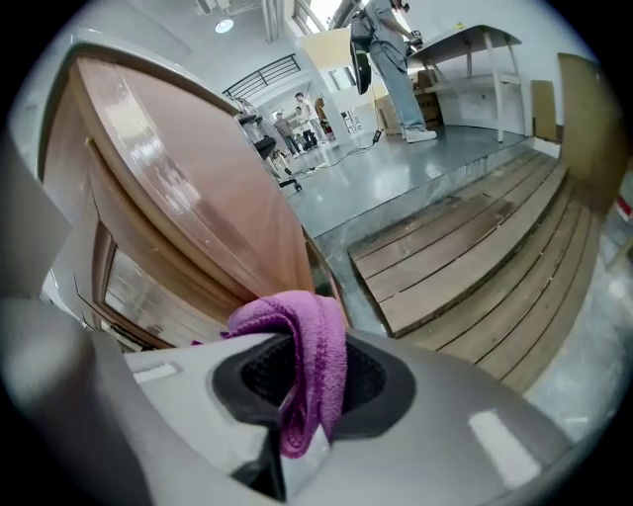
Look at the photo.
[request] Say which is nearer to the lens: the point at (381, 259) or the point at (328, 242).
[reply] the point at (381, 259)
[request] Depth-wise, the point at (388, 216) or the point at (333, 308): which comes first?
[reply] the point at (333, 308)
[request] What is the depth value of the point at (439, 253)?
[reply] 41.4 cm
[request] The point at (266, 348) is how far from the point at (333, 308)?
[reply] 4.9 cm
